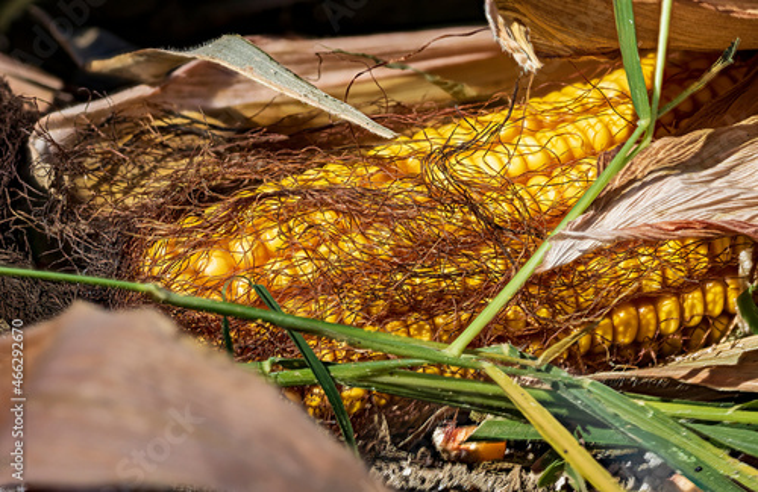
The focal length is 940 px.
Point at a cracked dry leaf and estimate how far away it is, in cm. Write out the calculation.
Location: (235, 62)
Edge pixels: (93, 62), (393, 132)
Apparent size = √((393 − 93)² + (132 − 62)²) = 308 px
Real size ≈ 7.5 cm
Depth = focal length × real size ÷ apparent size = 940 × 7.5 ÷ 308 = 22.9 cm
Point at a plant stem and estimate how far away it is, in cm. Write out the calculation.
Location: (545, 247)
Edge pixels: (454, 353), (648, 123)
Apparent size = √((648 − 454)² + (353 − 123)²) = 301 px
Real size ≈ 6.0 cm
Depth = focal length × real size ÷ apparent size = 940 × 6.0 ÷ 301 = 18.7 cm
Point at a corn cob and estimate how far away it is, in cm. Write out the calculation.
Location: (420, 226)
Edge pixels: (152, 244), (743, 244)
Apparent size = 743 − 152 = 591 px
Real size ≈ 14.6 cm
Depth = focal length × real size ÷ apparent size = 940 × 14.6 ÷ 591 = 23.2 cm
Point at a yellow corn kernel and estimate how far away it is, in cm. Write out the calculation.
Location: (625, 323)
Edge pixels: (623, 344), (625, 303)
Apparent size = √((625 − 623)² + (344 − 303)²) = 41 px
Real size ≈ 1.0 cm
Depth = focal length × real size ÷ apparent size = 940 × 1.0 ÷ 41 = 22.9 cm
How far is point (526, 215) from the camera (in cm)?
23.0
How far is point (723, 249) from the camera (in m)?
0.235
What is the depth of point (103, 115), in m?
0.264
